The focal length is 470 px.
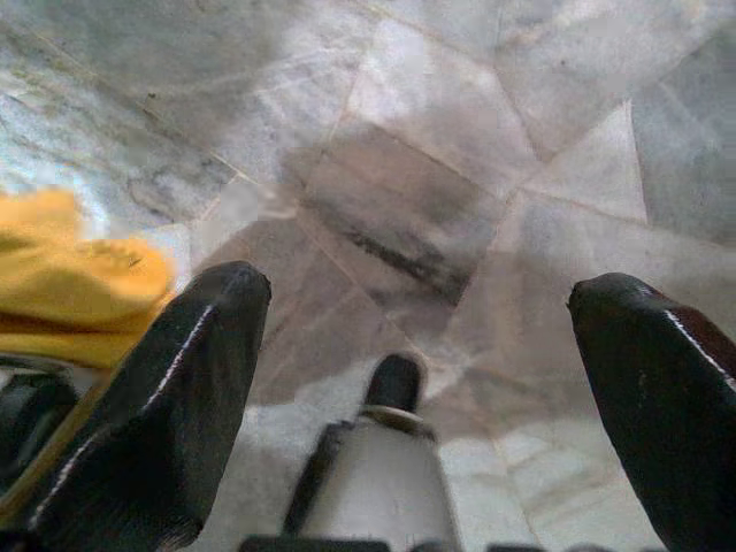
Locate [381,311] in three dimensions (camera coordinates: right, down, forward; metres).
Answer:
(0.015, 0.057, 0.663)

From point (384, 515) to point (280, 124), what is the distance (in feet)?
1.97

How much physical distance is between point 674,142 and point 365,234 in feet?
1.51

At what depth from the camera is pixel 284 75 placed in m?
0.70

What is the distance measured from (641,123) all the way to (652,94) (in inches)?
1.81

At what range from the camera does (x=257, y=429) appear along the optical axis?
65.6cm

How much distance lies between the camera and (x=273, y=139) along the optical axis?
2.267 ft

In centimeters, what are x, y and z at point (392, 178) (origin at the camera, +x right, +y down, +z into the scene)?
(3.2, -13.4, 67.8)

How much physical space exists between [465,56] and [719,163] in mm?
391

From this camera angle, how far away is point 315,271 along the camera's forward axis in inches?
26.43

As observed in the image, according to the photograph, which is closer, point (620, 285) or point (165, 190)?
point (620, 285)

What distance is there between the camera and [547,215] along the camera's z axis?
66.4 centimetres

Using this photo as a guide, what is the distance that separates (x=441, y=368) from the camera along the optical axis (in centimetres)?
65.4

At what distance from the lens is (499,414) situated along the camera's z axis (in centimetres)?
64.7

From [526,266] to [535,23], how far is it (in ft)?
1.18

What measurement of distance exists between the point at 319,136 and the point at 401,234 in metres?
0.19

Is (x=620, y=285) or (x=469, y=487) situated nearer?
(x=620, y=285)

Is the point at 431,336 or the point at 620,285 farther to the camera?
the point at 431,336

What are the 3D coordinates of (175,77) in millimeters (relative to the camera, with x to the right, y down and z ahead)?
(-299, -296, 711)

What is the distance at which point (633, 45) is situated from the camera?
0.68m

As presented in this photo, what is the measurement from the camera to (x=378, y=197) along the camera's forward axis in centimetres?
67.6
